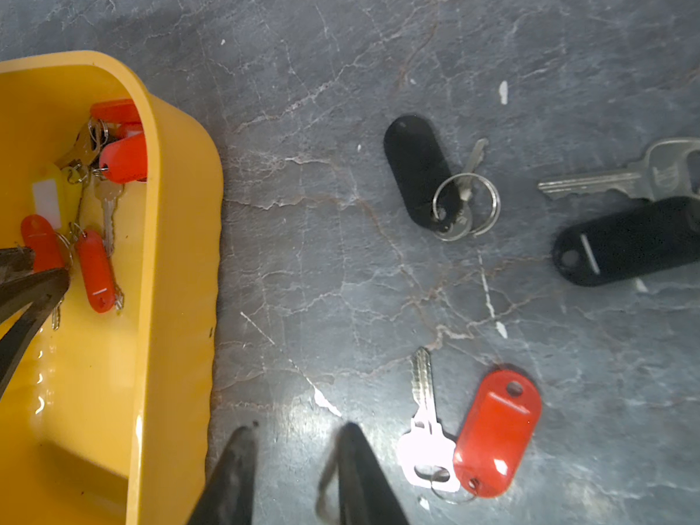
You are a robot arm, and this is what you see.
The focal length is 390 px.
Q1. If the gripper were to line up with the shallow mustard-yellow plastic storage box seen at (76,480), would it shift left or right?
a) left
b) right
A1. a) left

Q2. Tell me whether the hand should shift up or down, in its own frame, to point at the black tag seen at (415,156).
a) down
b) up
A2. b) up

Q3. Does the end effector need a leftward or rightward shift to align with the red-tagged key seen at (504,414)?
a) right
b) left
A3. a) right

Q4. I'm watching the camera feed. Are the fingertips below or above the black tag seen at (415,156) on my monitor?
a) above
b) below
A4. b) below

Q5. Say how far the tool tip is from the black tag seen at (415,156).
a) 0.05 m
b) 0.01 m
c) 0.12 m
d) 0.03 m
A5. c) 0.12 m

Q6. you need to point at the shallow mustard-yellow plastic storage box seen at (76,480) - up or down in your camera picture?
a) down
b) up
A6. a) down

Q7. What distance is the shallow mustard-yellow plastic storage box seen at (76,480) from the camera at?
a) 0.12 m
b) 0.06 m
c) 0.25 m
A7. c) 0.25 m

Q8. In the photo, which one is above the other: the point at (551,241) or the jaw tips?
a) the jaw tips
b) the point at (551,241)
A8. b) the point at (551,241)

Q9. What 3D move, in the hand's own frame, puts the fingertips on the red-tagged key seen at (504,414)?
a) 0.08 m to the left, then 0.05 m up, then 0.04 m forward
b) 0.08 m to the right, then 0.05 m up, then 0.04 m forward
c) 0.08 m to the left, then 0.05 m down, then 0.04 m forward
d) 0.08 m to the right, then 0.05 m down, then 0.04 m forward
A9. d) 0.08 m to the right, then 0.05 m down, then 0.04 m forward

